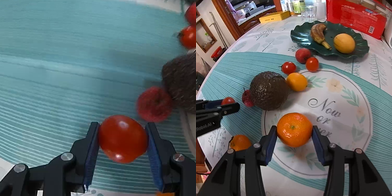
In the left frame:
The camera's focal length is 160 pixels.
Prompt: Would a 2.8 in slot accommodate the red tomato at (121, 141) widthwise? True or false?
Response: True.

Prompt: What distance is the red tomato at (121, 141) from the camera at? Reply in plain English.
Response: The red tomato at (121, 141) lies at roughly 0.098 m from the camera.

